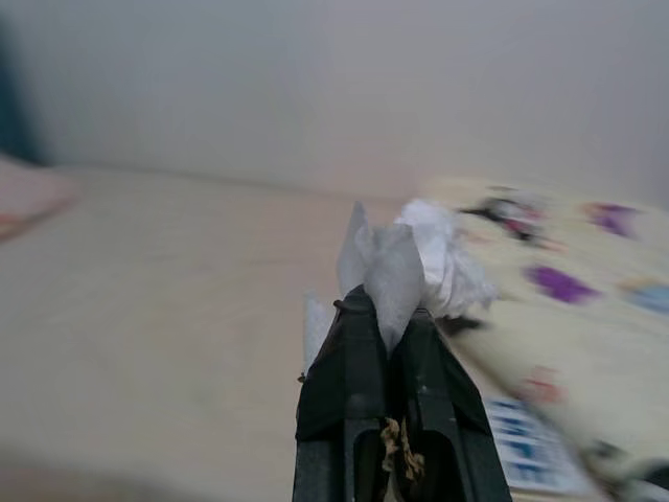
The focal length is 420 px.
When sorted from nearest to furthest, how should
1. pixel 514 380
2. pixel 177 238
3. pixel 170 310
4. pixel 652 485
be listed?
pixel 652 485 < pixel 514 380 < pixel 170 310 < pixel 177 238

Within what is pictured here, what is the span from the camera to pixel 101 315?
2.590 feet

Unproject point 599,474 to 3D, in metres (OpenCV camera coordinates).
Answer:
(0.302, 0.259, 0.482)

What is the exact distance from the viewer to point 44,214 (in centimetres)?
103.9

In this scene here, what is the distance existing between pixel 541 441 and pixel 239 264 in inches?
24.62

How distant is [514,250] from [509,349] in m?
0.336

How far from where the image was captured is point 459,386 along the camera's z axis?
70 mm

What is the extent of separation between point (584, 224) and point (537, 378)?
0.590m

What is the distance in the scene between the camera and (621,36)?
0.905 metres

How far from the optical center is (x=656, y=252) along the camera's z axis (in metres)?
0.897

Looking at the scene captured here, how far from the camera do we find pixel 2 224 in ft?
3.128

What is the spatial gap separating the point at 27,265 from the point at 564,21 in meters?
1.267

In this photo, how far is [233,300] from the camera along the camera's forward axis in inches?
31.85

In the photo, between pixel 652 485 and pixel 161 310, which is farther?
pixel 161 310

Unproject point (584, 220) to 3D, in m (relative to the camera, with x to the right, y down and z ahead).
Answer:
(0.596, -0.065, 1.005)

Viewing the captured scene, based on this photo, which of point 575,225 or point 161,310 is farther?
point 575,225

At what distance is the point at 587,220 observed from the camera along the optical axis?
1004 millimetres

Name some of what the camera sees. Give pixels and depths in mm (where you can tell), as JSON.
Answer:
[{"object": "blurred beige bed", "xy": [157, 272], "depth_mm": 872}, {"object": "crumpled white tissue", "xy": [413, 268], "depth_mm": 85}, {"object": "cream blanket", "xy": [586, 315]}]
